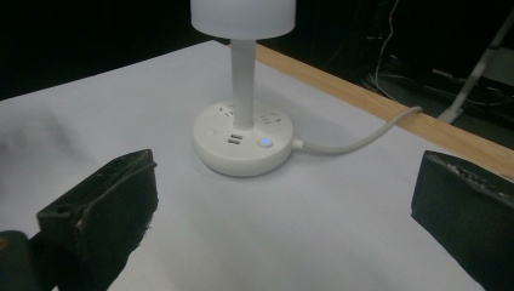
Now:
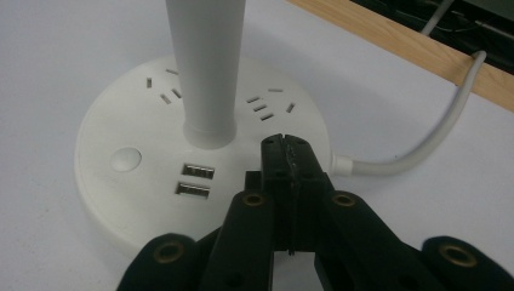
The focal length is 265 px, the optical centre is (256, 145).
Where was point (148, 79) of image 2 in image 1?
[220, 108]
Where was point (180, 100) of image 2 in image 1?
[232, 115]
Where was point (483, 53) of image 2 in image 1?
[416, 107]
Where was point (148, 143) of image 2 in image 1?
[219, 127]
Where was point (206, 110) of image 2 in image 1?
[241, 113]
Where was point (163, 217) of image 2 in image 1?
[222, 148]
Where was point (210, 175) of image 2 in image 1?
[240, 138]
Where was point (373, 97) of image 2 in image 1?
[333, 125]
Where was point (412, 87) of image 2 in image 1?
[358, 121]
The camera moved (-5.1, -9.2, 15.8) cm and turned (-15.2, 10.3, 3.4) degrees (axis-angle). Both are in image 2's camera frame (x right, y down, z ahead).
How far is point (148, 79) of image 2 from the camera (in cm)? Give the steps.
Same point in image 1: (220, 108)
Lens distortion: small
Without the rotation = (220, 108) rotated by (15.2, -10.3, -3.4) degrees = (160, 32)
Disparity in y = 32 - 79 = -47 px
Pixels from centre = 32 - 145 = -113 px
Depth = (focal length * move down - pixels from centre * move ahead) / disparity = (265 * (-9.2) - (-113) * 15.8) / (-47) = (-2438 - (-1785.4)) / (-47) = -652.6 / (-47) = 13.9 cm
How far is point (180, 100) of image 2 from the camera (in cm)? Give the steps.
Same point in image 1: (232, 115)
Lens distortion: small
Without the rotation = (232, 115) rotated by (15.2, -10.3, -3.4) degrees = (175, 40)
Disparity in y = 40 - 100 = -60 px
Pixels from centre = 40 - 145 = -105 px
Depth = (focal length * move down - pixels from centre * move ahead) / disparity = (265 * (-9.2) - (-105) * 15.8) / (-60) = (-2438 - (-1659)) / (-60) = -779 / (-60) = 13.0 cm
